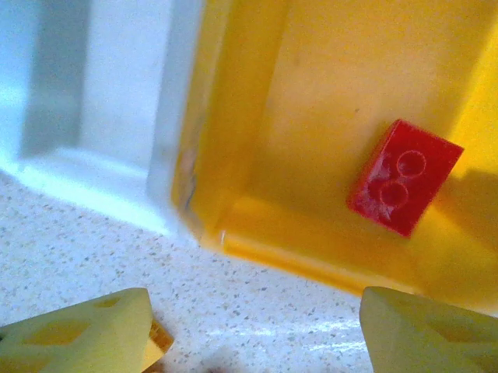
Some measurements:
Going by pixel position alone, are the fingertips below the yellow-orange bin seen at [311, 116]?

Yes.

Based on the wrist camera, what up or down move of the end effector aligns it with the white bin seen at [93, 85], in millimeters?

Estimate: 46mm up.

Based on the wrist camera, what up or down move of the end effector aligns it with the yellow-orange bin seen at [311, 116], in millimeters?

Estimate: 34mm up.

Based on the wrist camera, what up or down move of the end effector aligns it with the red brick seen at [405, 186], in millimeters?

Estimate: 14mm up.

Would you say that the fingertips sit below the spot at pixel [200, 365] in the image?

No.

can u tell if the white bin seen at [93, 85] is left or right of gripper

From what I can see, left.

